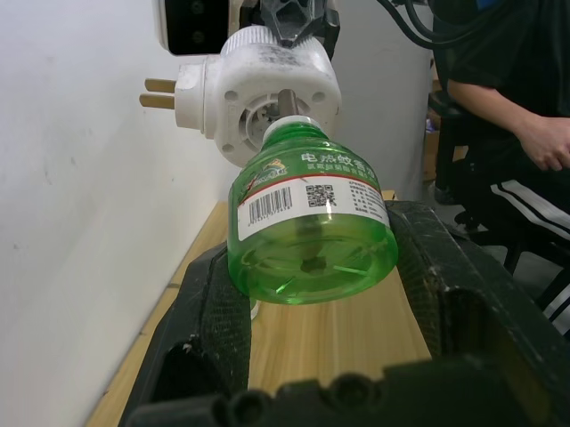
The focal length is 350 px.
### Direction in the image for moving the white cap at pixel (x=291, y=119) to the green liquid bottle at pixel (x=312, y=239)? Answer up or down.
Down.

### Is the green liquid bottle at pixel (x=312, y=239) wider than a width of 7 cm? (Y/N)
N.

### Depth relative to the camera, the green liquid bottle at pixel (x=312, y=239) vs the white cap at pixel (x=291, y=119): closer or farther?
Closer.

